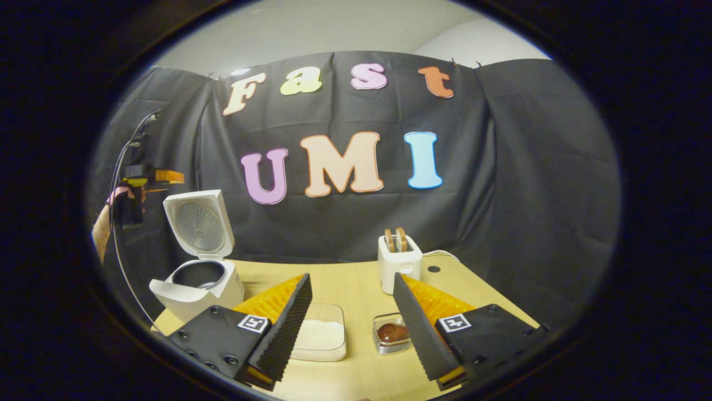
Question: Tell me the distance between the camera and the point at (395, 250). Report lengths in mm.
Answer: 562

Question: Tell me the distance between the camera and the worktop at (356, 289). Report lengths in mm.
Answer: 546

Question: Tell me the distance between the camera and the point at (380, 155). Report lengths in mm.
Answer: 783

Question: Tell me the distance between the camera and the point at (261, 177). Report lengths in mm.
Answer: 781

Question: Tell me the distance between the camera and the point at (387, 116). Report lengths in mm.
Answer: 764

